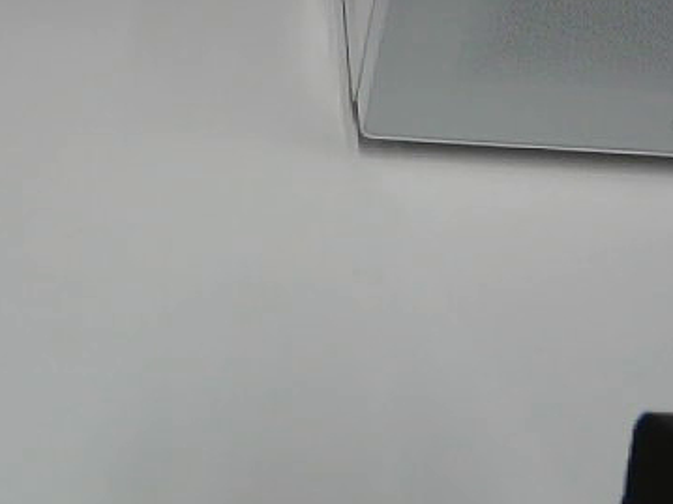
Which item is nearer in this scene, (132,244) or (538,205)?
(132,244)

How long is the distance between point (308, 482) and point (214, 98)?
25.5 cm

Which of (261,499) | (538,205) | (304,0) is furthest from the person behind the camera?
(304,0)

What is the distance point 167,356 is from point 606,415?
0.636 ft

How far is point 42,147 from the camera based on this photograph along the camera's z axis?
0.492m

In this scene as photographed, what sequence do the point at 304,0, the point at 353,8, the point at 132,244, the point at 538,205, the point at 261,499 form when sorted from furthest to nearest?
the point at 304,0
the point at 353,8
the point at 538,205
the point at 132,244
the point at 261,499

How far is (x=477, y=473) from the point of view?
0.388 metres

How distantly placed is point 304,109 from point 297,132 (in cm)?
2.2

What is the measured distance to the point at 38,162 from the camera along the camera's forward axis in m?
0.484

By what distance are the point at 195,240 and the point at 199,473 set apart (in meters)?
0.131

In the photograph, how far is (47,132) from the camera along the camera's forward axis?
0.501 m

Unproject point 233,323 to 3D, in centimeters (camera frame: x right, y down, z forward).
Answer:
(-4.8, 3.3, 42.5)

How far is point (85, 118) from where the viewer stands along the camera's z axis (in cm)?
51.3

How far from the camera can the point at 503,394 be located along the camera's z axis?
0.418m

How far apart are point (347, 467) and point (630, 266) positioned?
0.194 metres

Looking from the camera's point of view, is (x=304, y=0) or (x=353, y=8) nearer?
(x=353, y=8)

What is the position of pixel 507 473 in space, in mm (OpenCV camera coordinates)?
(70, 91, 391)

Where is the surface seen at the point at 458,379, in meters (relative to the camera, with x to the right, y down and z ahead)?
(0.054, 0.057, 0.420)

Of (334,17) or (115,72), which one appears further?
(334,17)

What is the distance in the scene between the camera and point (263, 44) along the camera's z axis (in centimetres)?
58.4

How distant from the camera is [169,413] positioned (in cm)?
38.7

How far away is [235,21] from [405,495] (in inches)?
13.54

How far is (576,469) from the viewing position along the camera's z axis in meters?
0.396
